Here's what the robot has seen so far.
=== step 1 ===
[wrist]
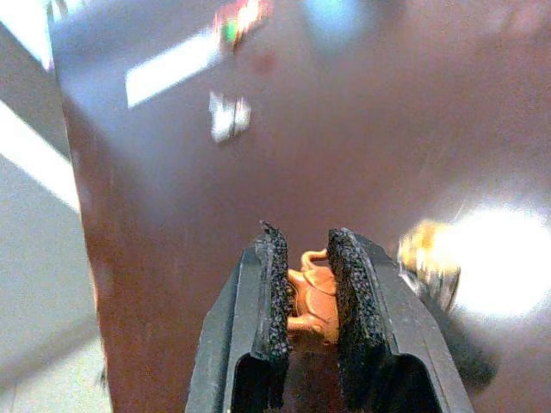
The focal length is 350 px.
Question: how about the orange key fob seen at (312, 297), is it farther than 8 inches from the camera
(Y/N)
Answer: N

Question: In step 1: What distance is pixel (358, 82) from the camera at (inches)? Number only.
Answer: 8.3

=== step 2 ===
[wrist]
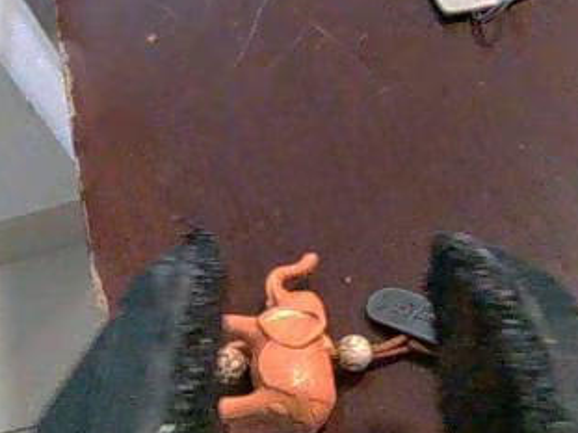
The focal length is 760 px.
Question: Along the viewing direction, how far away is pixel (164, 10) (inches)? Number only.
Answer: 8.6

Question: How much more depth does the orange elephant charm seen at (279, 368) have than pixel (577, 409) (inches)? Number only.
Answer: 2.6

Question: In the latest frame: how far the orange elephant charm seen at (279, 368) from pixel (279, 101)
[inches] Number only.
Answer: 2.9

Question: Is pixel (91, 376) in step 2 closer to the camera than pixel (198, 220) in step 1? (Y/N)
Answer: Y

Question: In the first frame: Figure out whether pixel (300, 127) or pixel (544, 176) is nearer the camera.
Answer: pixel (544, 176)

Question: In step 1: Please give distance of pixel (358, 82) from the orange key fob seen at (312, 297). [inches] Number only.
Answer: 6.3

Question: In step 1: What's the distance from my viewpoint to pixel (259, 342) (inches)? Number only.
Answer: 2.6

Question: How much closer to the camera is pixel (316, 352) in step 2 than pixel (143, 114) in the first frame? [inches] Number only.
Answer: 5.7

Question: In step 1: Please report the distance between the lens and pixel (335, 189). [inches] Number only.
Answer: 6.4

